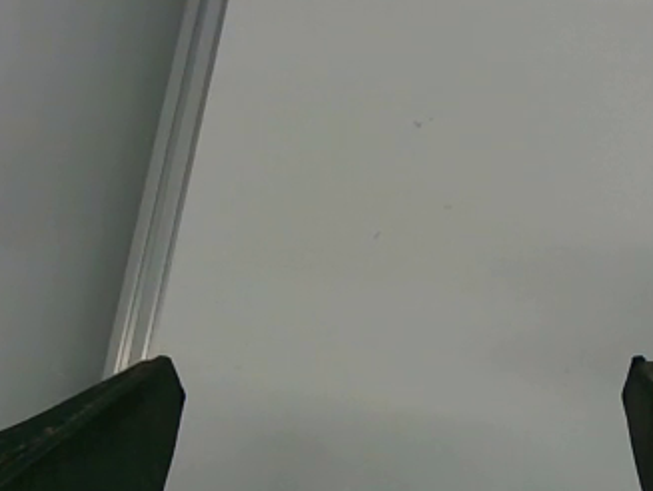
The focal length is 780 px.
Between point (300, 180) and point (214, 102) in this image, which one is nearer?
point (300, 180)

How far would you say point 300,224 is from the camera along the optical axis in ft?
1.447

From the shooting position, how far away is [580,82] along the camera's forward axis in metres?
0.401

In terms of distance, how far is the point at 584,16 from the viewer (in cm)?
41.0

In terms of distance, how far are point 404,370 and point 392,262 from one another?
0.058 meters

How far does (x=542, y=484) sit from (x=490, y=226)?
0.430 ft

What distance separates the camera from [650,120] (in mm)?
381

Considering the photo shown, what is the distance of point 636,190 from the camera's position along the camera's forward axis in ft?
1.227

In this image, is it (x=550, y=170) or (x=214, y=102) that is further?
(x=214, y=102)

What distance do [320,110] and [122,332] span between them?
17.9cm

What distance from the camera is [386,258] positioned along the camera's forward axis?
416 mm

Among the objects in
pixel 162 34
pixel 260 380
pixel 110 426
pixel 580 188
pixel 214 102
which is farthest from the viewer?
pixel 162 34

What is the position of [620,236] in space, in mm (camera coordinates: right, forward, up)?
(145, 371, 5)

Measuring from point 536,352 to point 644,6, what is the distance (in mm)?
192

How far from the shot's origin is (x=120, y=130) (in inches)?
21.88

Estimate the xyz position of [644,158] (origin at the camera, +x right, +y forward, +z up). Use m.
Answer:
(0.159, 0.377, 0.044)

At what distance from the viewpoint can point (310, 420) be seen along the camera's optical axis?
0.408 m

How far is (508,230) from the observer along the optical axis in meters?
0.394

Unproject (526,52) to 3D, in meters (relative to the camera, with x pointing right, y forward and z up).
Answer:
(0.108, 0.417, 0.104)

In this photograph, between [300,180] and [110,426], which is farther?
[300,180]

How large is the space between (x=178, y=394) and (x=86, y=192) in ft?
1.311

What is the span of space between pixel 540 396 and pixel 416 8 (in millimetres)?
231

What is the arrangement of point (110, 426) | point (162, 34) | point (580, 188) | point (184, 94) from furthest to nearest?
point (162, 34), point (184, 94), point (580, 188), point (110, 426)
